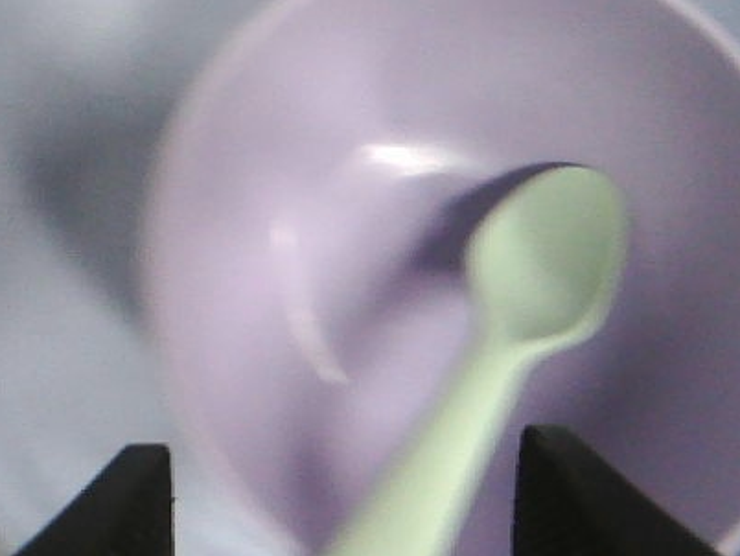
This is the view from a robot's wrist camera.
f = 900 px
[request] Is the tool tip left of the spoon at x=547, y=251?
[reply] yes
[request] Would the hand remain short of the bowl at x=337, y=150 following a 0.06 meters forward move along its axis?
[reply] yes
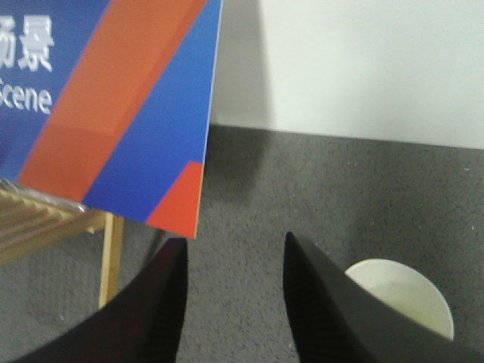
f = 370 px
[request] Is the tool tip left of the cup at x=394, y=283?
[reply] yes
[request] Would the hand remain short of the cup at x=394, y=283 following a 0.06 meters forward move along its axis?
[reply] yes
